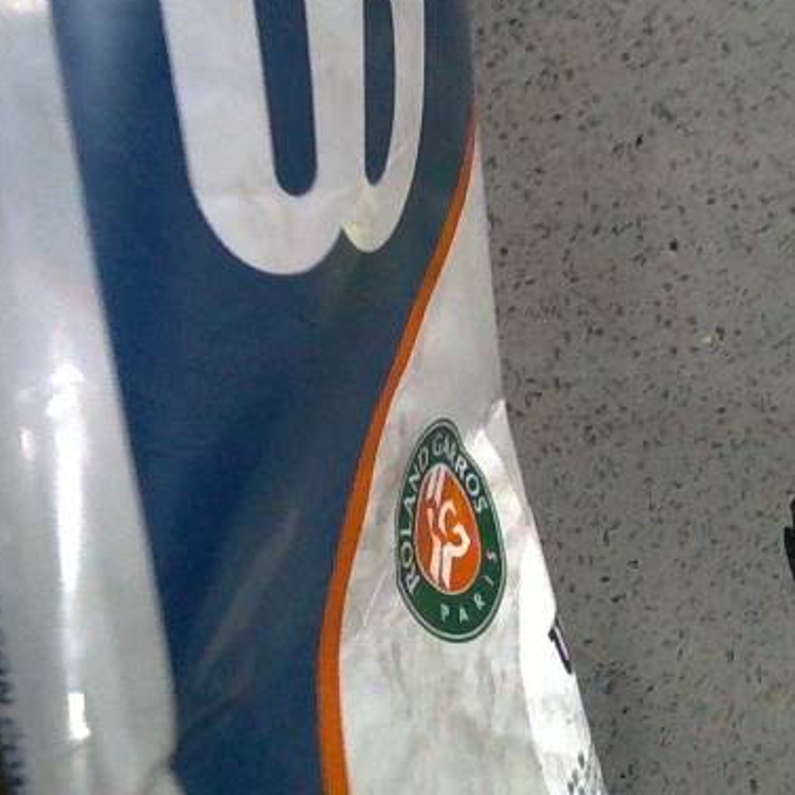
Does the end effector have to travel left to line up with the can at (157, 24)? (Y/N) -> Y
